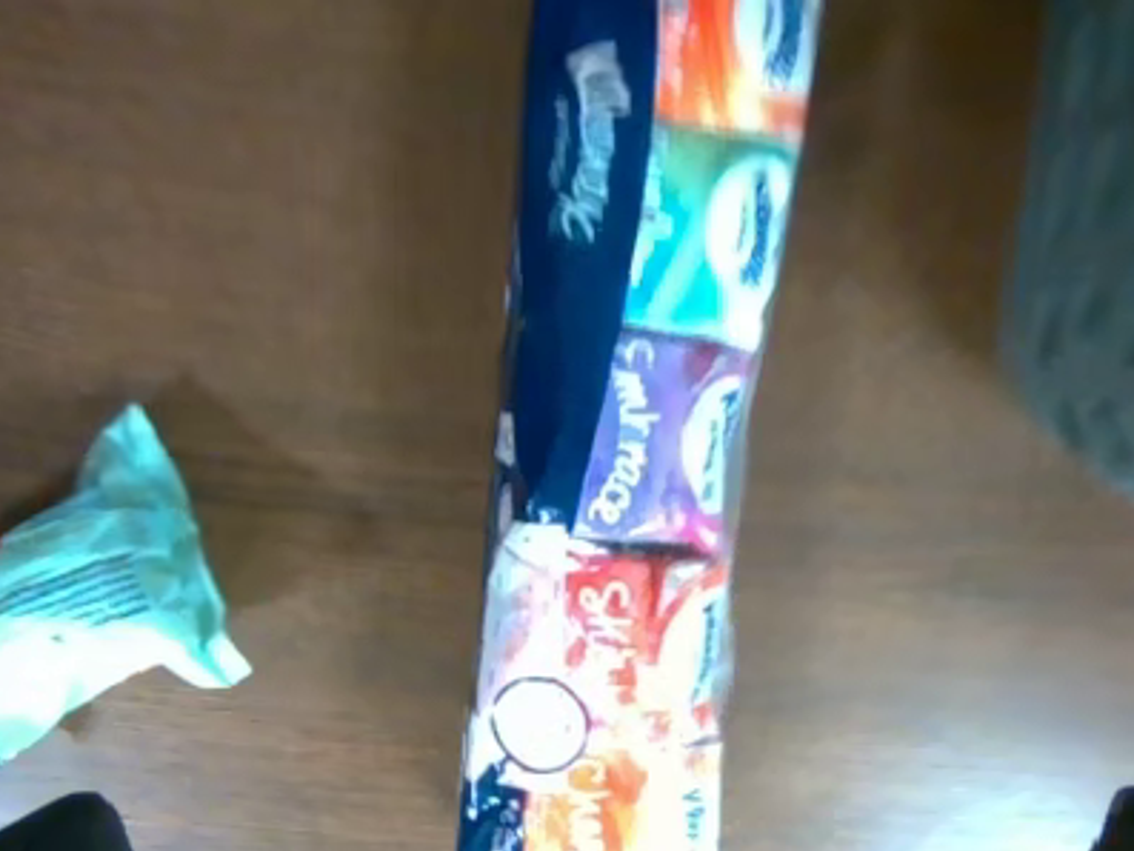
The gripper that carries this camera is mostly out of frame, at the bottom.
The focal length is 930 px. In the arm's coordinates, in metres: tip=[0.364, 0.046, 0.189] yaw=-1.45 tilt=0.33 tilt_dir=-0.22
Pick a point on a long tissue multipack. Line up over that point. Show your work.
Long tissue multipack: pixel (629, 429)
Spot straight below the gripper: (577, 563)
Gap right in the image: about 0.013 m
Gap up in the image: about 0.035 m
Image right, in the arm's axes = (cos(yaw), sin(yaw)) = (cos(-1.45), sin(-1.45)) = (0.121, -0.993)
Image up, in the arm's axes = (-sin(yaw), cos(yaw)) = (0.993, 0.121)
Move = gap right * image right + gap up * image up = 0.013 * (0.121, -0.993) + 0.035 * (0.993, 0.121) = (0.036, -0.009) m
New position = tip + move = (0.364, 0.046) + (0.036, -0.009) = (0.400, 0.037) m
Length of the move = sqrt(0.036^2 + (-0.009)^2) = 0.037 m
Already lined up (within 0.02 m)? 0.037 >= 0.02, so no
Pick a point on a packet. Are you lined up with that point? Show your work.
Packet: pixel (18, 612)
Spot straight below the gripper: (577, 563)
Gap right in the image: about -0.141 m
Gap up in the image: about -0.012 m
Image right, in the arm's axes = (cos(yaw), sin(yaw)) = (cos(-1.45), sin(-1.45)) = (0.121, -0.993)
Image up, in the arm's axes = (-sin(yaw), cos(yaw)) = (0.993, 0.121)
Move = gap right * image right + gap up * image up = -0.141 * (0.121, -0.993) + (-0.012) * (0.993, 0.121) = (-0.029, 0.139) m
New position = tip + move = (0.364, 0.046) + (-0.029, 0.139) = (0.335, 0.185) m
Length of the move = sqrt((-0.029)^2 + 0.139^2) = 0.142 m
Lined up (within 0.02 m)? 0.142 >= 0.02, so no
